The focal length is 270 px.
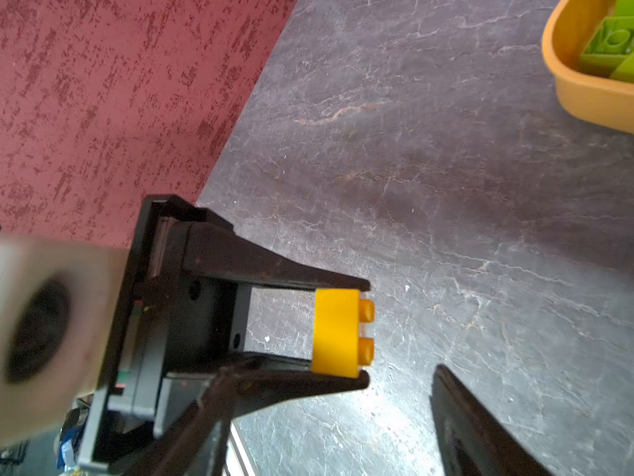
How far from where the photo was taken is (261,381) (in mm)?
105

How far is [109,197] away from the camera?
0.597 m

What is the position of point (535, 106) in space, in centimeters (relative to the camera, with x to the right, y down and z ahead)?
(20.6, -11.6, 23.9)

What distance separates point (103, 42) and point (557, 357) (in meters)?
0.759

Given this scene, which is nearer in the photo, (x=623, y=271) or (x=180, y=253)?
(x=180, y=253)

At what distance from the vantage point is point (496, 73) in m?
0.269

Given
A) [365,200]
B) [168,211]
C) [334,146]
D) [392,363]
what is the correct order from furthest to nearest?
[334,146], [365,200], [392,363], [168,211]

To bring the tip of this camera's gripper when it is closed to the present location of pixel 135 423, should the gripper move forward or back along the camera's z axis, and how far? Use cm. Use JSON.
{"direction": "forward", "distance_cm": 1.8}

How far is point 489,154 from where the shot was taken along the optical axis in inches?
10.07

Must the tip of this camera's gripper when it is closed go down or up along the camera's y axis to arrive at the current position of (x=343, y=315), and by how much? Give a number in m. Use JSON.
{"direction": "up", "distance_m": 0.018}

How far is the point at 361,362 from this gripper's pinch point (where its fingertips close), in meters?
0.021

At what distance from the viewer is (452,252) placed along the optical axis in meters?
0.257

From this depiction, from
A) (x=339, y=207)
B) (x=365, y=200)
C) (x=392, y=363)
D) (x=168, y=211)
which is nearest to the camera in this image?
(x=168, y=211)

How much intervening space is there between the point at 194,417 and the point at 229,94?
0.708m

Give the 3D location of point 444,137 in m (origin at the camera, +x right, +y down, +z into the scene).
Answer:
(0.143, -0.105, 0.290)

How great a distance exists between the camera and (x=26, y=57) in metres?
0.451

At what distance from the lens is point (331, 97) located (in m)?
0.431

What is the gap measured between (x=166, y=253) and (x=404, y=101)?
1.082 ft

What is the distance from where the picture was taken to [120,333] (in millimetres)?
113

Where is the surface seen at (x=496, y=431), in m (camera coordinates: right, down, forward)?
(0.043, 0.043, 0.062)

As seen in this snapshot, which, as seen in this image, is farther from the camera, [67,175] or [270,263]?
[67,175]

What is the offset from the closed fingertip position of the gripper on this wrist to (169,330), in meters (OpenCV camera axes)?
(-0.061, -0.014, 0.014)

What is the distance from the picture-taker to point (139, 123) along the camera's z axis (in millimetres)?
572

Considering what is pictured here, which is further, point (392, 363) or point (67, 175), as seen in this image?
point (67, 175)

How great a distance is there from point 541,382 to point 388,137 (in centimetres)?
27.7

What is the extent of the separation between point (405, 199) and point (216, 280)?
0.233 meters

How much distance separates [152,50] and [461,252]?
0.649m
